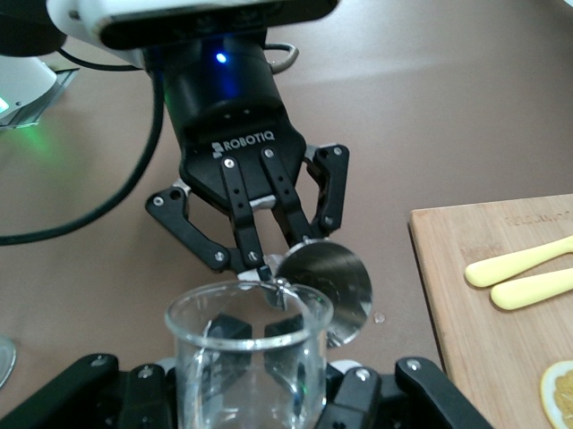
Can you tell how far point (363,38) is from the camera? I'd say 24.0 inches.
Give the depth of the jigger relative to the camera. Its depth is about 6.9 inches.
